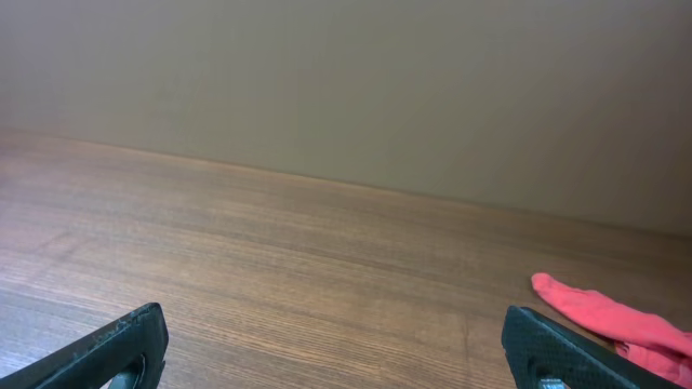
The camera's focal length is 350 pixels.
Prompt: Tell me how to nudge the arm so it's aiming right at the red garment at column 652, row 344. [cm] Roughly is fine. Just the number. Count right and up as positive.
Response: [+29, -19]

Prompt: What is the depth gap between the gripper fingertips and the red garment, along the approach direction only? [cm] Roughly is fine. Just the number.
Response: 17

